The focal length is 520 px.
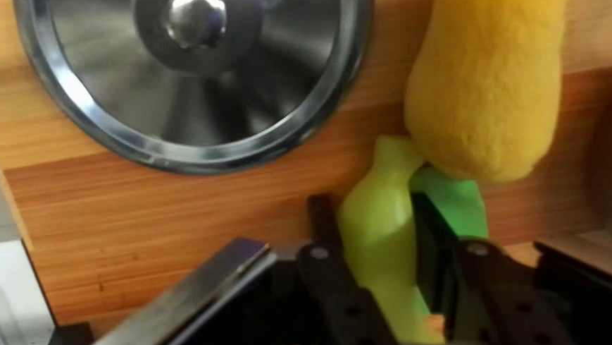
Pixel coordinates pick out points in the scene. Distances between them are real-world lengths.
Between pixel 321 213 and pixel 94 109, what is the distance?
7.6 cm

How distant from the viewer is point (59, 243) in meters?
0.177

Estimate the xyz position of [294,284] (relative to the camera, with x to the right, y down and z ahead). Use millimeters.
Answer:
(-3, 26, 121)

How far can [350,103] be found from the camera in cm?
16.7

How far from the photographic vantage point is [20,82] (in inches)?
6.06

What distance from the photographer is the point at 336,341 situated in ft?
0.290

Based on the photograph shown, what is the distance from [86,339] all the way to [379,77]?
0.142 meters

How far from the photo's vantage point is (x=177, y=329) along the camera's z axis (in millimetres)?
96

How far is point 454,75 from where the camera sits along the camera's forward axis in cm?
14.0

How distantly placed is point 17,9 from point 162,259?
93 millimetres

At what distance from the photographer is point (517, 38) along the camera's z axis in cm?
13.4

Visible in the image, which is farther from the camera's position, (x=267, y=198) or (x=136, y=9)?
(x=267, y=198)

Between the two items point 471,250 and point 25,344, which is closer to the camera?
point 471,250

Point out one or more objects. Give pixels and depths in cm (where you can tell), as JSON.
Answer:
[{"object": "green leaf", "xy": [456, 201]}, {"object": "silver lid", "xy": [195, 18], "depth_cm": 14.9}, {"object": "yellow squash-like toy", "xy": [492, 60], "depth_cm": 13.6}, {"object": "yellow-green banana", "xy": [383, 230], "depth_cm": 15.6}]

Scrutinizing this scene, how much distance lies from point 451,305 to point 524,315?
22mm

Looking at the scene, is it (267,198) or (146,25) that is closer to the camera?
(146,25)

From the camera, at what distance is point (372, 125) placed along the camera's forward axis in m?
0.171

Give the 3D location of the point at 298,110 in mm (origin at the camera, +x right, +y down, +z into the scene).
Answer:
(-3, -20, 163)
